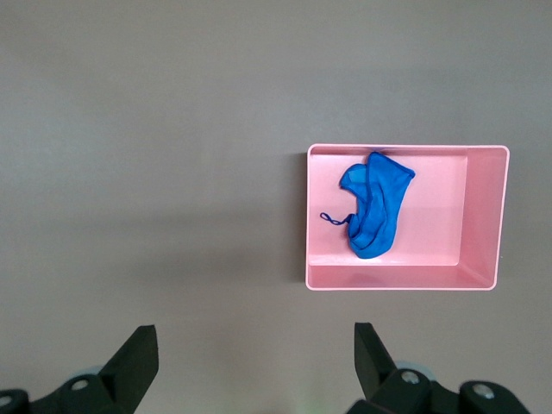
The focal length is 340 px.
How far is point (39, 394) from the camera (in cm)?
70.1
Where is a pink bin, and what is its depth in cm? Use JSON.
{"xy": [445, 247], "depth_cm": 65.1}
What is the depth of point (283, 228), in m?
0.646
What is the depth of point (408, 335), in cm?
67.5
